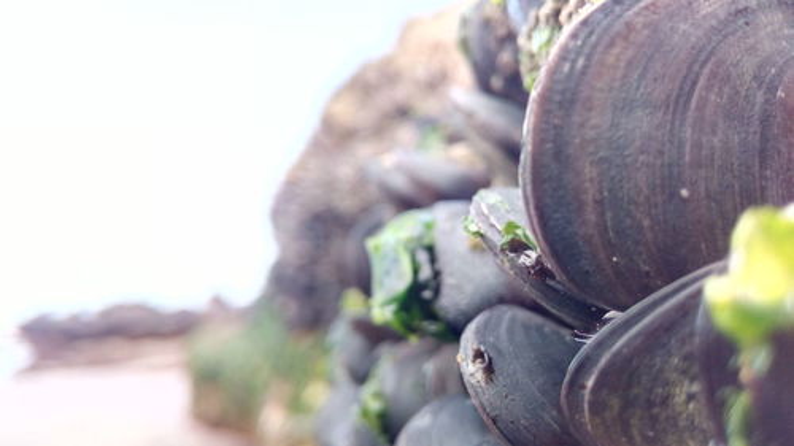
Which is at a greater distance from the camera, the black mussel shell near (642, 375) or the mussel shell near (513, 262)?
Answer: The mussel shell.
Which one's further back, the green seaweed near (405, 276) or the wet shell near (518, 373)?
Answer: The green seaweed.
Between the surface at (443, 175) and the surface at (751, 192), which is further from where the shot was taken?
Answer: The surface at (443, 175).
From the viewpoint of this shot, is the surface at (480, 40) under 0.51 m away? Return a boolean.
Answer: True
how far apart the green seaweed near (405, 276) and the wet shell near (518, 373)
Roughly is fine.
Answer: Approx. 0.06 m.
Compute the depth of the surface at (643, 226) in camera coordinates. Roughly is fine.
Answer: Approx. 0.17 m.
